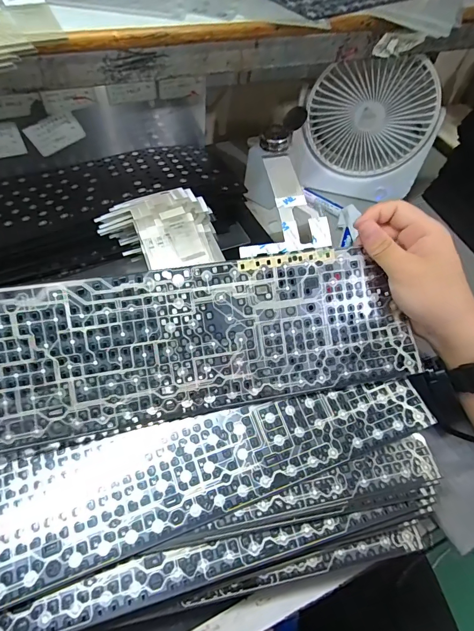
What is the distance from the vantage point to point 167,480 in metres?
0.281

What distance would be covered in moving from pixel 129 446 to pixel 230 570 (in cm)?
11.6

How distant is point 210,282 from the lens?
12.02 inches

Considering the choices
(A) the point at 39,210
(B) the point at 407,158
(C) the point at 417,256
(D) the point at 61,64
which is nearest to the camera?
(D) the point at 61,64

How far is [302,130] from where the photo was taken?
1.716 feet

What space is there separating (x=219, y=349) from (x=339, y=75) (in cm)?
38.7

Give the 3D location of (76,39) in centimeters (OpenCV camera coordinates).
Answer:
(-11.0, -18.9, 25.1)

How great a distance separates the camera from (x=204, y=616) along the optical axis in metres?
0.265

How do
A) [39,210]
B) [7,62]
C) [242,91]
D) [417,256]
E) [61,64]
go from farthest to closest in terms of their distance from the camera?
[242,91], [39,210], [417,256], [61,64], [7,62]

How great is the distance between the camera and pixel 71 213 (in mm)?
418

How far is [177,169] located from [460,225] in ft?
1.376

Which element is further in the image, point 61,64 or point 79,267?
point 79,267

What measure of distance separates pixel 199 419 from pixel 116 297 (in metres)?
0.121

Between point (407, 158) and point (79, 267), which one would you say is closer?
point (79, 267)

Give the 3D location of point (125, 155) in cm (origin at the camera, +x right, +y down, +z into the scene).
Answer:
(-15.3, -22.1, 50.4)

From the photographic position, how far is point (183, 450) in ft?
0.961

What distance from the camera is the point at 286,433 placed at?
30.5cm

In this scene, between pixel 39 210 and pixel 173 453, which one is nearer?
pixel 173 453

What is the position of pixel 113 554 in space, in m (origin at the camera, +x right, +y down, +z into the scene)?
(-0.085, 0.165, 0.253)

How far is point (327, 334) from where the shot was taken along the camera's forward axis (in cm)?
32.4

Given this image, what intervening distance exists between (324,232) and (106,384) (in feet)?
0.726

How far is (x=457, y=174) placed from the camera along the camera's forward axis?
52.2 cm

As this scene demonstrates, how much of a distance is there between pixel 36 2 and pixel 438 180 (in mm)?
536
